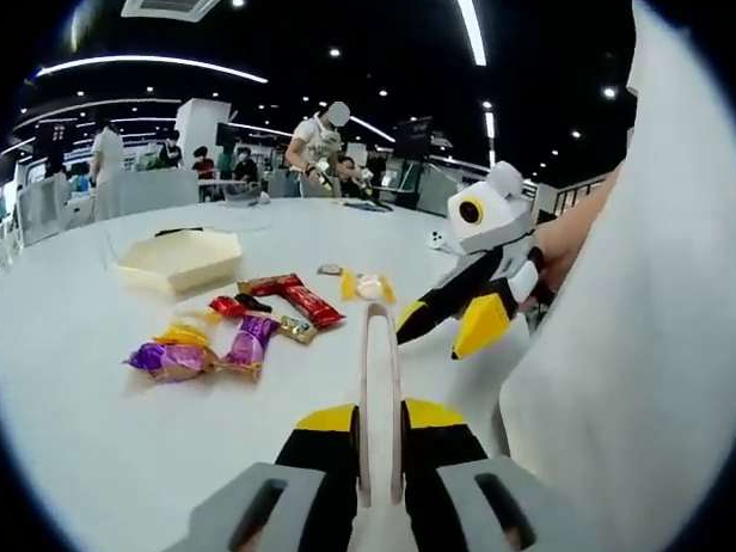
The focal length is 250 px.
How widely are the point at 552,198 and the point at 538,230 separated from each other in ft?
21.508

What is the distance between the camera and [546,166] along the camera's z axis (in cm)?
431.4

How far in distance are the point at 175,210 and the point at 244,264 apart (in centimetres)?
67.2

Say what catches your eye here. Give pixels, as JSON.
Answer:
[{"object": "white sleeve", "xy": [629, 349]}]

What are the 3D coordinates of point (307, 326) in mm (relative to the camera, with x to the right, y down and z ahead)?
(-60, 50, 241)

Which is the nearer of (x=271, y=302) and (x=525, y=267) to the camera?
(x=525, y=267)

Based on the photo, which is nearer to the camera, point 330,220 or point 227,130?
point 330,220

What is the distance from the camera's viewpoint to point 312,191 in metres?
1.619

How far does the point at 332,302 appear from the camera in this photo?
1.030 ft

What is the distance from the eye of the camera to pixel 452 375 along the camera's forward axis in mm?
217

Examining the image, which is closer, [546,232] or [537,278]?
[537,278]

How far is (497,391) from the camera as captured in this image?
0.200 m

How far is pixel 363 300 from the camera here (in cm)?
33.4

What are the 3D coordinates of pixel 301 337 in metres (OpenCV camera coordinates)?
(-0.062, 0.057, 0.226)

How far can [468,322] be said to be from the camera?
0.486 feet

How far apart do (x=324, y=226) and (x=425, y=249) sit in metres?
0.310

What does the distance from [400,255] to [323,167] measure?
113.9 centimetres

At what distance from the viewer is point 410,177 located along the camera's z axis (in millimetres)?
2056
